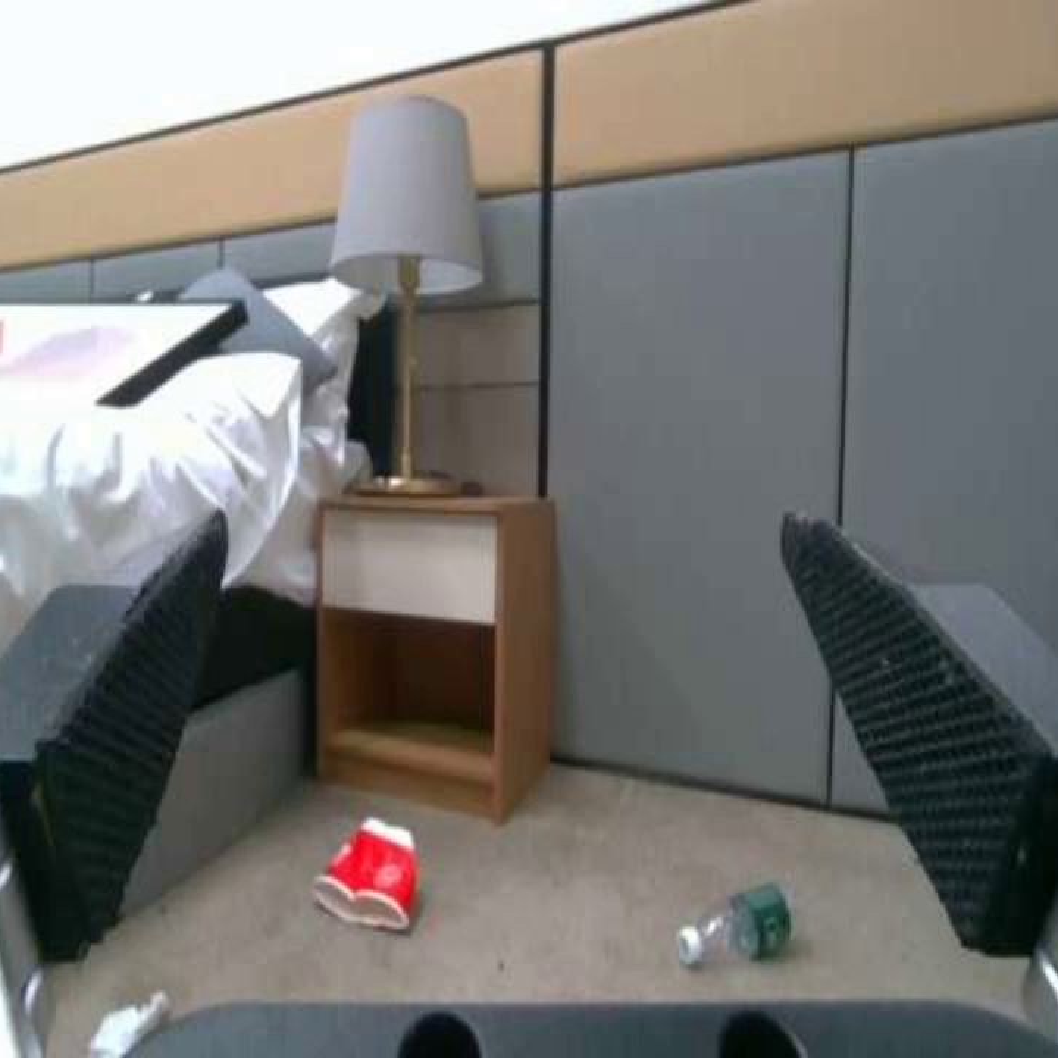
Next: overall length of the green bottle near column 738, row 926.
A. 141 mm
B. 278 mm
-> A
